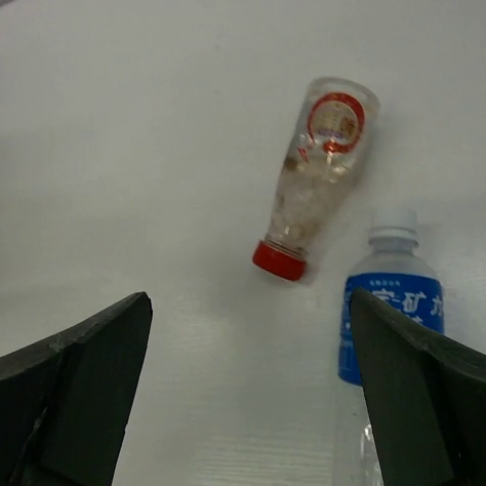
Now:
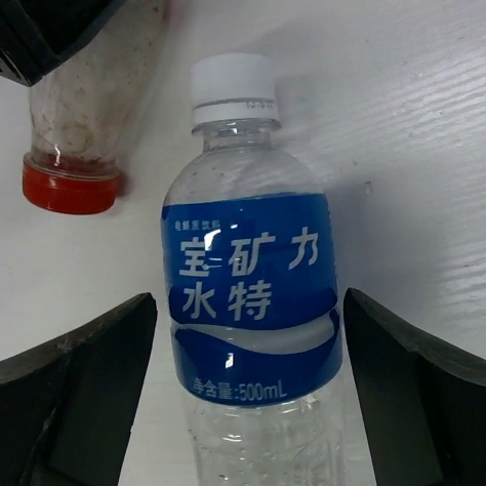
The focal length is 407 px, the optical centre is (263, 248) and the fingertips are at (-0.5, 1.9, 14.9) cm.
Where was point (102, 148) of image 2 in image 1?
[305, 241]
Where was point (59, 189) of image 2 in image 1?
[276, 257]
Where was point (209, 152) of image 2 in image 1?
[377, 252]
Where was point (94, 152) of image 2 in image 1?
[302, 243]
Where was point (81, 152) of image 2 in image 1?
[295, 240]
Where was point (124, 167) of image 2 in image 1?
[315, 261]
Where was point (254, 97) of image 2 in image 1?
[407, 228]
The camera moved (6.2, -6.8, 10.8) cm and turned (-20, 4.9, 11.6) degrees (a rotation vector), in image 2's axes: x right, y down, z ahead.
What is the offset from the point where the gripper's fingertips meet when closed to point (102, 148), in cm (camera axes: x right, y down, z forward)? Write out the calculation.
Match in image 1: (305, 241)
Lens distortion: small
With the camera's turn undone = (305, 241) rotated by (20, -4.9, -11.6) degrees = (254, 88)
Shift in x = 254 - 102 = 152 px
Pixels from centre = 254 - 263 = -9 px
Depth = (focal length * move right - pixels from centre * move ahead) / shift = (407 * 6.2 - (-9) * 10.8) / 152 = (2523.4 - (-97.2)) / 152 = 2620.6 / 152 = 17.2 cm
Right of the camera = (x - centre x) * depth / focal length = (102 - 263) * 17.2 / 407 = -6.8 cm
Down from the camera = (y - centre y) * depth / focal length = (148 - 248) * 17.2 / 407 = -4.2 cm
From the fingertips = (right, down, depth) - fingertips = (-6.8, -4.2, 17.2) - (-0.5, 1.9, 14.9) = (-6.3, -6.1, 2.3) cm
Between the fingers? no
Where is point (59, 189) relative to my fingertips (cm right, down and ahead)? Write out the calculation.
Match in image 1: (276, 257)
Lens distortion: small
With the camera's turn undone = (276, 257) rotated by (20, -4.9, -11.6) degrees = (227, 111)
Shift in x = 227 - 59 = 168 px
Pixels from centre = 227 - 263 = -36 px
Depth = (focal length * move right - pixels from centre * move ahead) / shift = (407 * 6.2 - (-36) * 10.8) / 168 = (2523.4 - (-388.8)) / 168 = 2912.2 / 168 = 17.3 cm
Right of the camera = (x - centre x) * depth / focal length = (59 - 263) * 17.3 / 407 = -8.7 cm
Down from the camera = (y - centre y) * depth / focal length = (189 - 248) * 17.3 / 407 = -2.5 cm
From the fingertips = (right, down, depth) - fingertips = (-8.7, -2.5, 17.3) - (-0.5, 1.9, 14.9) = (-8.2, -4.4, 2.4) cm
Between the fingers? no
